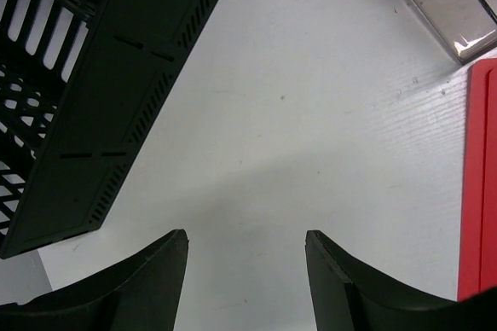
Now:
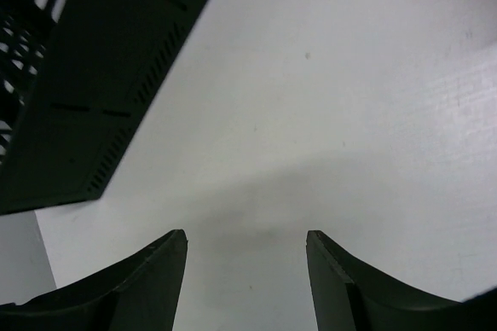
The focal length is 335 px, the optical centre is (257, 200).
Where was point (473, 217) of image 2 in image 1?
[429, 231]
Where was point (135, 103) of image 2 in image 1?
[130, 143]
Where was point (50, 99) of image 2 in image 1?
[59, 152]
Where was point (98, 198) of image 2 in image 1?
[98, 228]
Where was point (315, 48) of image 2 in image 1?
[289, 91]
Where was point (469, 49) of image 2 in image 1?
[416, 92]
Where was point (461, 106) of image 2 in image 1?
[413, 139]
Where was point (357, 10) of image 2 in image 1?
[322, 60]
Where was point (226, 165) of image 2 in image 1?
[216, 195]
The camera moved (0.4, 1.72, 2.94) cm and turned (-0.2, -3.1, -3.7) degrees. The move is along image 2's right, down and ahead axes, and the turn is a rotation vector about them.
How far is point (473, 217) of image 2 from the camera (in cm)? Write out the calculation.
Match in image 1: (429, 231)
Lens distortion: small
Corrected for the turn = (429, 231) rotated by (0.2, 3.1, 3.7) degrees = (450, 243)
Disparity in y = 243 - 217 = 26 px
Pixels from centre = 243 - 200 = 43 px
Depth = (focal length × move down - pixels from centre × move ahead) / disparity = (335 × 1.72 - 43 × 2.94) / 26 = (576.2 - 126.42) / 26 = 449.78 / 26 = 17.3 cm
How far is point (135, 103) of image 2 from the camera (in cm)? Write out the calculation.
Match in image 1: (130, 143)
Lens distortion: small
Corrected for the turn = (130, 143) rotated by (0.2, 3.1, 3.7) degrees = (154, 135)
Disparity in y = 135 - 103 = 32 px
Pixels from centre = 135 - 200 = -65 px
Depth = (focal length × move down - pixels from centre × move ahead) / disparity = (335 × 1.72 - (-65) × 2.94) / 32 = (576.2 - (-191.1)) / 32 = 767.3 / 32 = 24.0 cm
